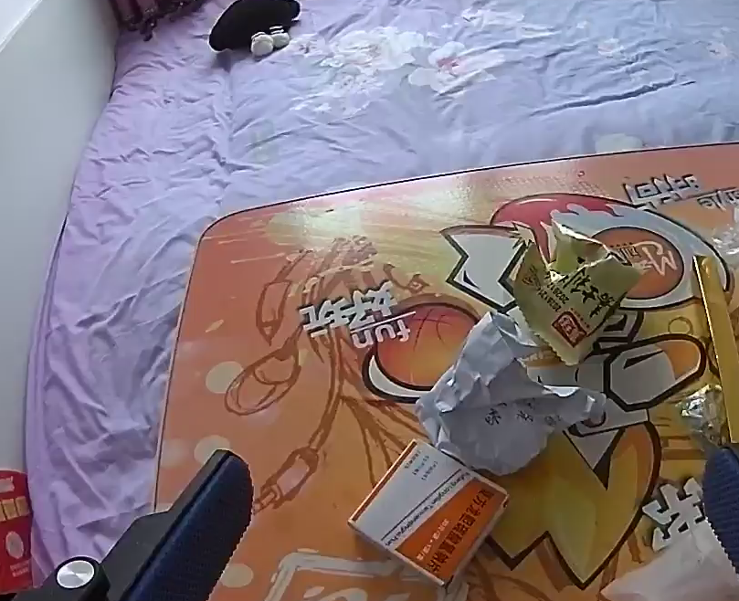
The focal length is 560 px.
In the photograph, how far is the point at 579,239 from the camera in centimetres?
28.0

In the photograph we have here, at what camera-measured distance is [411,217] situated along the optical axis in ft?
1.210

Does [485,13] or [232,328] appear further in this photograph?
[485,13]

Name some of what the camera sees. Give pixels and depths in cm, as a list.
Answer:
- crumpled grey paper [496,402]: 22.6 cm
- long gold box [723,353]: 23.0 cm
- yellow snack bag [573,293]: 25.5 cm
- white tissue [674,585]: 17.3 cm
- orange-and-white box [429,509]: 22.1 cm
- purple floral bed [528,58]: 97.5 cm

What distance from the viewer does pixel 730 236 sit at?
272mm

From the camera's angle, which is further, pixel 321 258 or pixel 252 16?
pixel 252 16

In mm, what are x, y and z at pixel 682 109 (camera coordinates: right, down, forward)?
(512, -326, 793)

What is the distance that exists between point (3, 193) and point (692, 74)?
120.4 centimetres

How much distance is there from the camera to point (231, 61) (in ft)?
3.875

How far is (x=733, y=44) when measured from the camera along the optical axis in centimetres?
91.2

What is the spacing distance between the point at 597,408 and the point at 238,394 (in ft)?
0.612

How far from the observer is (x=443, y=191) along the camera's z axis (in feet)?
1.250

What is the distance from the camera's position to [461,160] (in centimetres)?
80.8

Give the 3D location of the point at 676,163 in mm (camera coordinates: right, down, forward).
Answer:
(224, -103, 362)

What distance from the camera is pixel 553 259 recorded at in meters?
0.301

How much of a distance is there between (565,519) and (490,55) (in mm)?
981

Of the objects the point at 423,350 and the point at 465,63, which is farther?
the point at 465,63

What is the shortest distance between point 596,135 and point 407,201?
54.7cm
